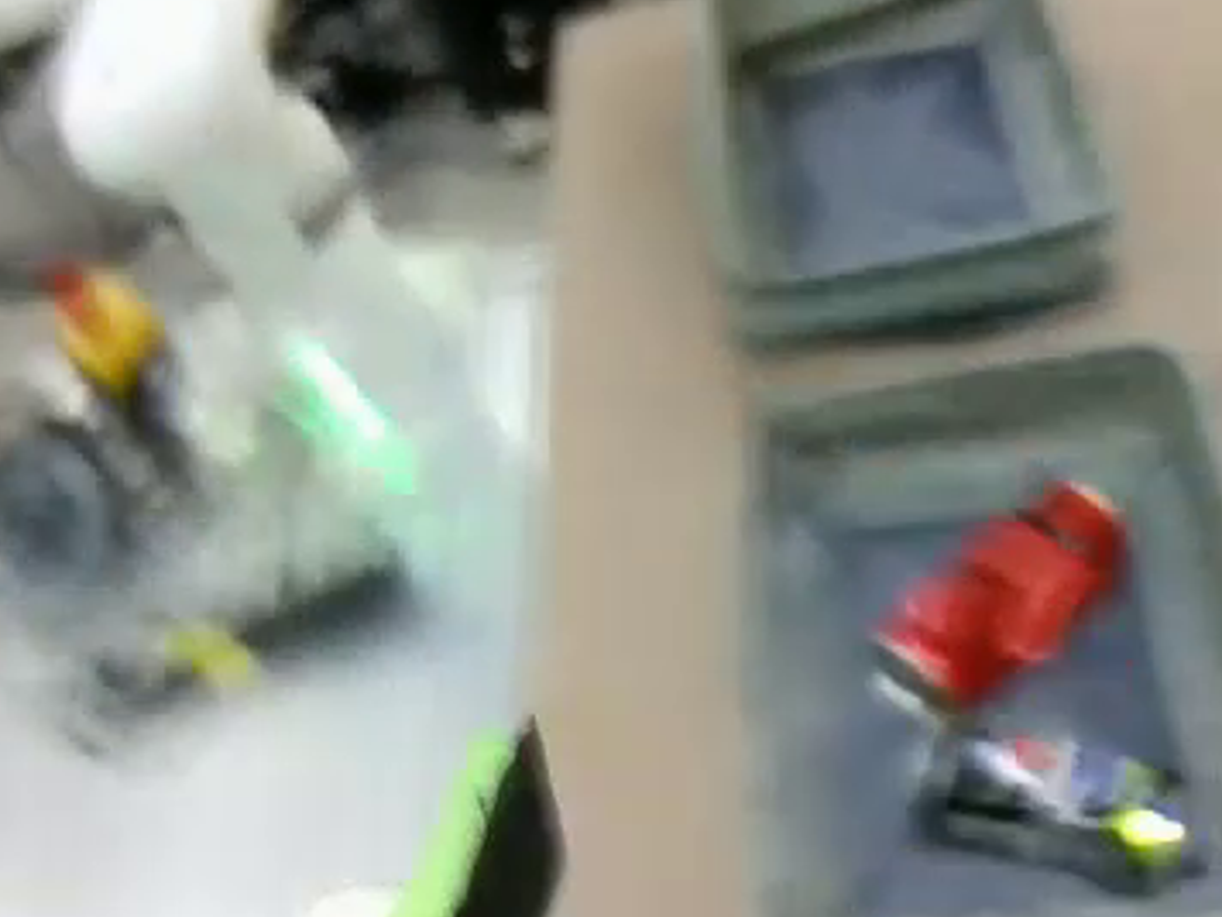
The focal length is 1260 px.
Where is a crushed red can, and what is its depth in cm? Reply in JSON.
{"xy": [997, 609], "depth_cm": 55.5}
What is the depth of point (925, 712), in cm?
55.1
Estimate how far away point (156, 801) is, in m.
0.730
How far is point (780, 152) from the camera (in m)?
0.808
